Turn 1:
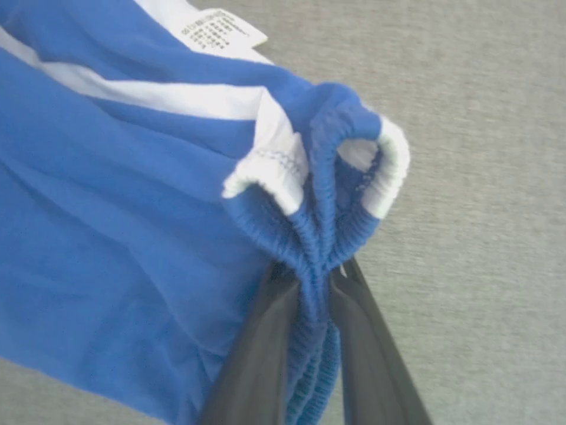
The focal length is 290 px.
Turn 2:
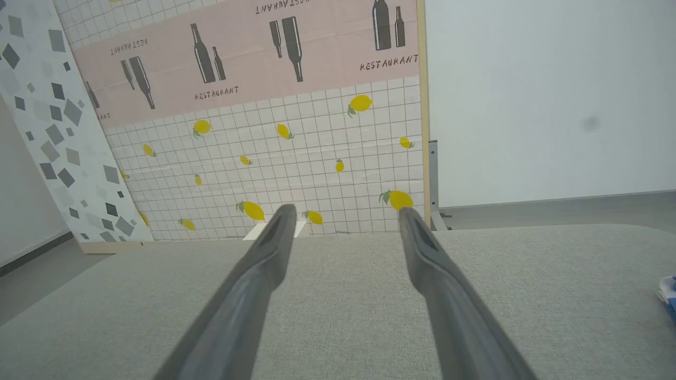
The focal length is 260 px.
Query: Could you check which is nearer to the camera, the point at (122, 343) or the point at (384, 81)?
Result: point at (122, 343)
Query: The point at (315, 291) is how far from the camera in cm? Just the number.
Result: 33.4
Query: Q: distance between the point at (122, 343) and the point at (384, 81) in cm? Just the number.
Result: 82.4
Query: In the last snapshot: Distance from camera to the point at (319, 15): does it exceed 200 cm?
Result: nope
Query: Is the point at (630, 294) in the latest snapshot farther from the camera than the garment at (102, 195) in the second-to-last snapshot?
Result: yep
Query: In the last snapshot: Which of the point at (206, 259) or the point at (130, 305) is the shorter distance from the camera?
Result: point at (130, 305)
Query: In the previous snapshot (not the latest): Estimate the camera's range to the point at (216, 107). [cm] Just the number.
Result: 11.3
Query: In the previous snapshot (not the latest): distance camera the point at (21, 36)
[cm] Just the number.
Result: 11.8
